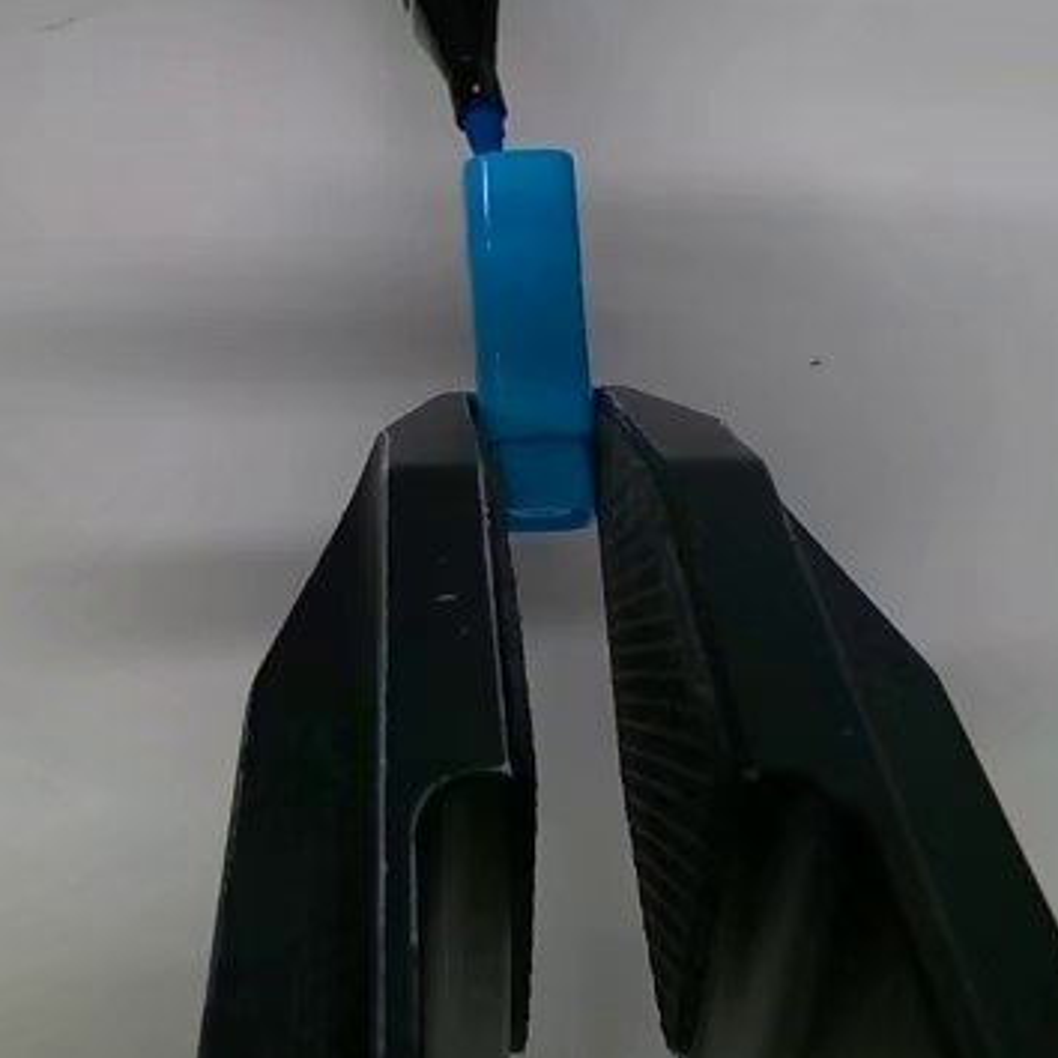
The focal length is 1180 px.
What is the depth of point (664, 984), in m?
0.07
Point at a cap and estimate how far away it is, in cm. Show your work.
Location: (518, 327)
Edges: (519, 151), (544, 530)
Span in pixels = sqrt((544 - 519)^2 + (530 - 151)^2) = 380 px
Physical span ≈ 3.3 cm
Depth = focal length * physical span / span in pixels = 1180 * 3.3 / 380 = 10.2 cm
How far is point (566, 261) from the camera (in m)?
0.10
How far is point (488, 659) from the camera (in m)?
0.07
